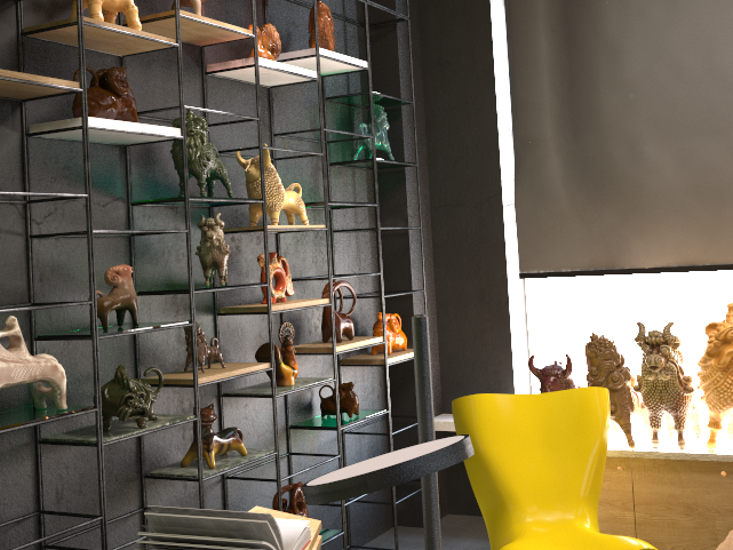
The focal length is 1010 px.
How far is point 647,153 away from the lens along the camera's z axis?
5.13 meters

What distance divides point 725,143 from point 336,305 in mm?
2091

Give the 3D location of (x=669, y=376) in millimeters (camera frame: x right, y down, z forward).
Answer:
(1346, 450, 4516)

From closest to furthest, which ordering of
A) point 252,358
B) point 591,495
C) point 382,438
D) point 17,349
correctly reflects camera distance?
point 17,349
point 591,495
point 252,358
point 382,438

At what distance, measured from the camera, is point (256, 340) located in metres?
4.48

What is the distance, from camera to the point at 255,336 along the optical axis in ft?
14.7

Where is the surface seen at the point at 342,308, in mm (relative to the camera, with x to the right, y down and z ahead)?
(-116, 159, 4918)

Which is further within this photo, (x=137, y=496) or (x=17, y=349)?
(x=137, y=496)

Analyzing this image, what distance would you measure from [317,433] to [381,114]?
5.48 ft

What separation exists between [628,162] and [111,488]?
3.02 meters

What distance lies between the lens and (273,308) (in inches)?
163

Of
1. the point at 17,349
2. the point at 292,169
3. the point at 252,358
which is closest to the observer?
the point at 17,349

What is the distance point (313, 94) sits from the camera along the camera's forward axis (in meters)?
4.99

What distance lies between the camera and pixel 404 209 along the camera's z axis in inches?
216

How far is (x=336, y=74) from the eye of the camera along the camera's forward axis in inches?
198

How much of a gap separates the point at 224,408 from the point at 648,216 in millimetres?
2364

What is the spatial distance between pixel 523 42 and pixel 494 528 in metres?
2.65

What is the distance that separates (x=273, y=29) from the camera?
4420 mm

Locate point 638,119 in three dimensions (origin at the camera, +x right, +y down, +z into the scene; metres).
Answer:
(1.40, -0.80, 5.14)

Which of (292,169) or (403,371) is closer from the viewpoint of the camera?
(292,169)

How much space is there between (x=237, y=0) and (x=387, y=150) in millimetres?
1235

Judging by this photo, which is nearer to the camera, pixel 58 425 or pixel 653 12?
pixel 58 425

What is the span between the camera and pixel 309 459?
483 cm
